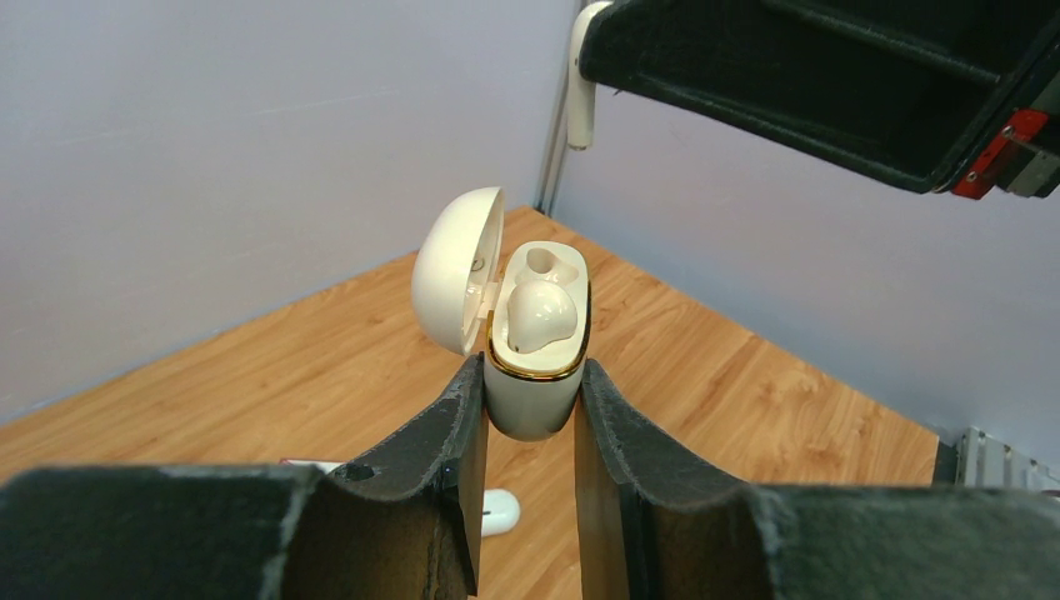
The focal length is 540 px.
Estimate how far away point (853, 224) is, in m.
0.707
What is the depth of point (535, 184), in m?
0.970
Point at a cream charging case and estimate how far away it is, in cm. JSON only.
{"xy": [531, 306], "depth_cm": 11.4}
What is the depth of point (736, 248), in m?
0.817
